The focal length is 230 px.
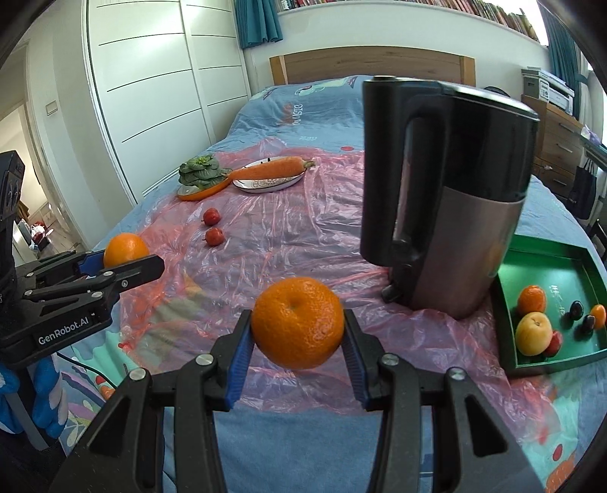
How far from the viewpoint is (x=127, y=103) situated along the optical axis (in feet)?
2.427

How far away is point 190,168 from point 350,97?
88.1cm

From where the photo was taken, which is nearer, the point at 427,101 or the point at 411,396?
the point at 411,396

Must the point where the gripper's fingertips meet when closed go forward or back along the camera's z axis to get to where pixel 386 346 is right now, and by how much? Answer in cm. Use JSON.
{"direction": "forward", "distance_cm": 7.7}

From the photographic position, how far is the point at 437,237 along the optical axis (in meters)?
0.179

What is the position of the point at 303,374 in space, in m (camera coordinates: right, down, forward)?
(0.007, 0.118, 0.208)

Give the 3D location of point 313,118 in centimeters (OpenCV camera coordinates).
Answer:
(8.7, -68.5, 103.3)

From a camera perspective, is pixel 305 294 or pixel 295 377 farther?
pixel 295 377

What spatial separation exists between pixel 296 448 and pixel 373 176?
22.7 centimetres

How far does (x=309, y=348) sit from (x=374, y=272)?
22.4 centimetres

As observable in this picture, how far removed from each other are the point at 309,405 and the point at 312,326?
143mm

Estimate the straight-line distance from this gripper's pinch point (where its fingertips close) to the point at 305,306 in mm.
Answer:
35

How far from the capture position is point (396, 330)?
212 mm

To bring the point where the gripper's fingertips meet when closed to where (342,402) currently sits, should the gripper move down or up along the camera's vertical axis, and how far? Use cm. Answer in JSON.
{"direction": "down", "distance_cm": 9.8}

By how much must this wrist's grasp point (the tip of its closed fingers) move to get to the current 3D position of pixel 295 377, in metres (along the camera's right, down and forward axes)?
(-0.002, 0.084, 0.079)

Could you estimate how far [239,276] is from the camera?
0.326 meters

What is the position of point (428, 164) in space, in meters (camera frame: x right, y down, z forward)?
(0.102, -0.069, 0.149)

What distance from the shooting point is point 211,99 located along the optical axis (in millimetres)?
1278

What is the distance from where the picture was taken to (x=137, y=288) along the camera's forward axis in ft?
1.095

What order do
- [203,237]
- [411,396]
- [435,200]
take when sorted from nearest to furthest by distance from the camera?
[411,396] → [435,200] → [203,237]

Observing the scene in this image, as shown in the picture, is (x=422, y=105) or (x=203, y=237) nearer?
(x=422, y=105)

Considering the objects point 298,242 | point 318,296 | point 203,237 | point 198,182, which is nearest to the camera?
point 318,296

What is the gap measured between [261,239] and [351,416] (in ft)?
0.945

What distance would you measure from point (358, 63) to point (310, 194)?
1530 mm

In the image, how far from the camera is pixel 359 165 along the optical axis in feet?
1.755

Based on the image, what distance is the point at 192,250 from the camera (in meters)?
0.390

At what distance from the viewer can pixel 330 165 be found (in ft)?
1.823
